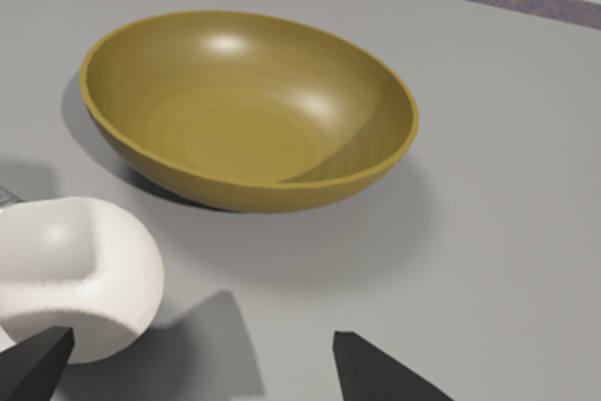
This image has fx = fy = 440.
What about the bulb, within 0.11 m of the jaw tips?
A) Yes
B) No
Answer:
A
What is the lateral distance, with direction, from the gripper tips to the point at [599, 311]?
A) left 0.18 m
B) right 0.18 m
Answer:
B
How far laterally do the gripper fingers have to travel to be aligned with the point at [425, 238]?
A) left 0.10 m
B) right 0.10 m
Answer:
B
